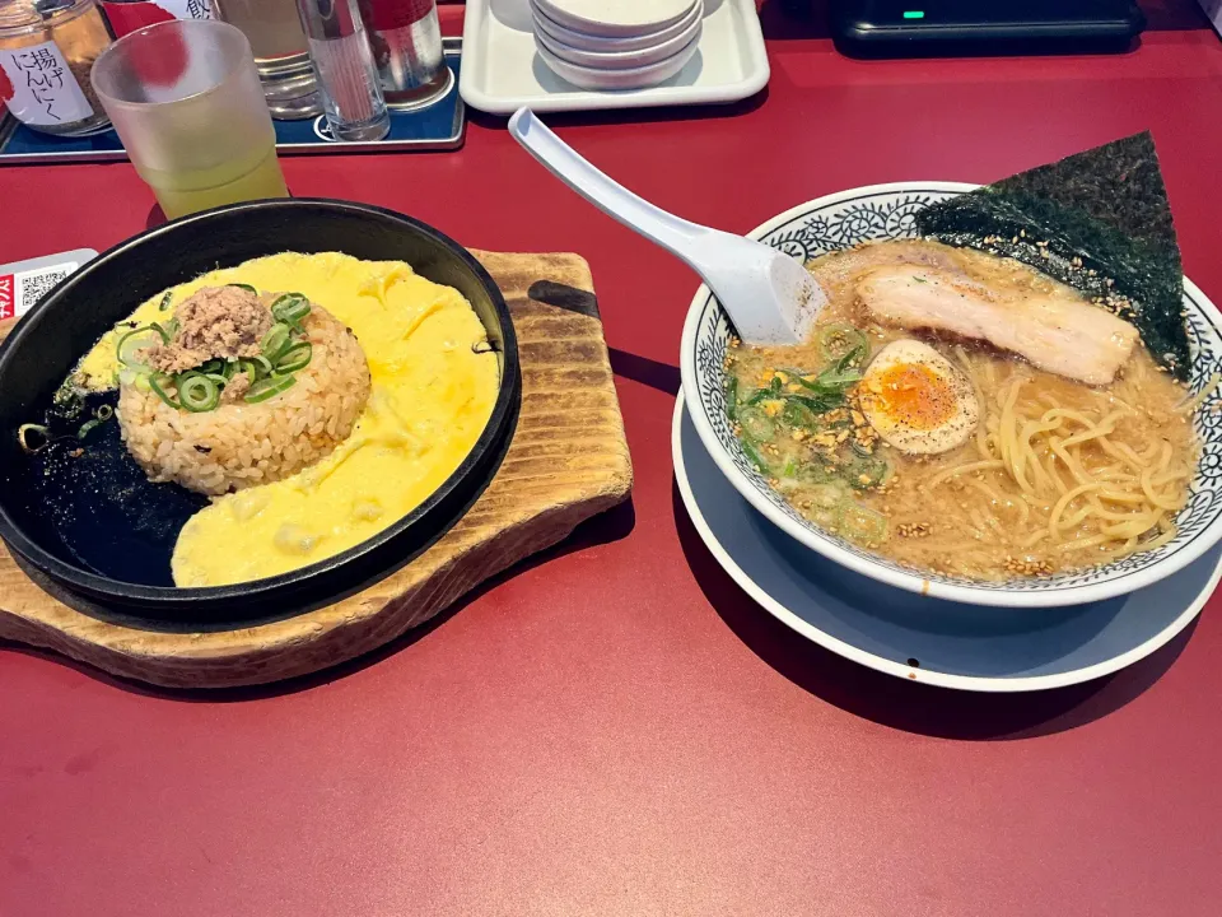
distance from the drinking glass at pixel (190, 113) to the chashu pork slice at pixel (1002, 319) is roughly 35.5 centimeters
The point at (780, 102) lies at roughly 65.2 centimeters from the camera.
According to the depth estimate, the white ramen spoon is 43.6 centimeters from the camera.
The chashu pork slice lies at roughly 44.7 centimeters from the camera.
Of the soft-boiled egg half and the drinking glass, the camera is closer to the soft-boiled egg half.
